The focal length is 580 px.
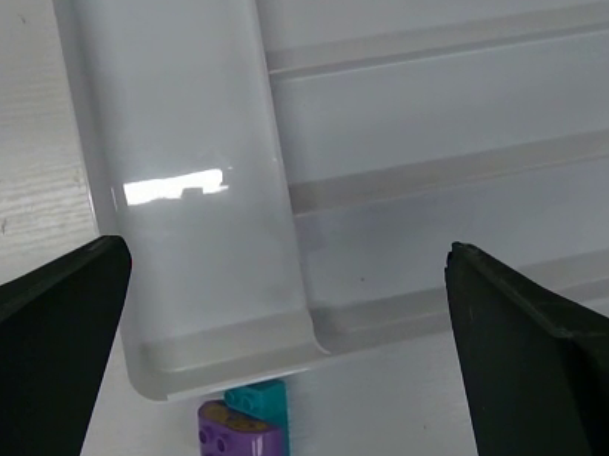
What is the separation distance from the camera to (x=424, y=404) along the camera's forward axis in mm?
373

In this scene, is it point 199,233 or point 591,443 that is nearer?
point 591,443

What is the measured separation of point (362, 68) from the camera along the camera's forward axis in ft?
1.141

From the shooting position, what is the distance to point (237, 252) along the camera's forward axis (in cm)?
35.2

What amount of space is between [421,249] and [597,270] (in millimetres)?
118

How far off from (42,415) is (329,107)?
0.271 metres

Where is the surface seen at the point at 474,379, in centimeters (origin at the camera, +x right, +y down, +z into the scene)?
(3.7, 3.2, 12.7)

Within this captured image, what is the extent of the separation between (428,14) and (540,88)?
0.278 ft

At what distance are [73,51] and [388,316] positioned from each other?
0.242 meters

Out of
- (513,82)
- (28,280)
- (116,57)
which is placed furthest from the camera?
(513,82)

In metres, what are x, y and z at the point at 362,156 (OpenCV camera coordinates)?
(0.035, -0.044, 0.352)

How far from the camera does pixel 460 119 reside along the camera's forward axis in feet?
1.169

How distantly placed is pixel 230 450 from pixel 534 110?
0.884 ft

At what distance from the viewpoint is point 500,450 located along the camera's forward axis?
112mm

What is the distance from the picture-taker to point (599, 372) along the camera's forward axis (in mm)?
73

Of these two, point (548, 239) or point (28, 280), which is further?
point (548, 239)

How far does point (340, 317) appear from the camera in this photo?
35.9 centimetres

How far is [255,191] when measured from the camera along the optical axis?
1.146ft

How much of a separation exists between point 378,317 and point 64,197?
0.201 meters

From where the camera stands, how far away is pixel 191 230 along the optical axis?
348 mm

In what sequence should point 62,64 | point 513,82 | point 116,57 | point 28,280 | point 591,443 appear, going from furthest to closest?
point 513,82
point 116,57
point 62,64
point 28,280
point 591,443

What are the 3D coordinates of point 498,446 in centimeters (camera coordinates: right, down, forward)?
(3.7, 4.1, 11.3)
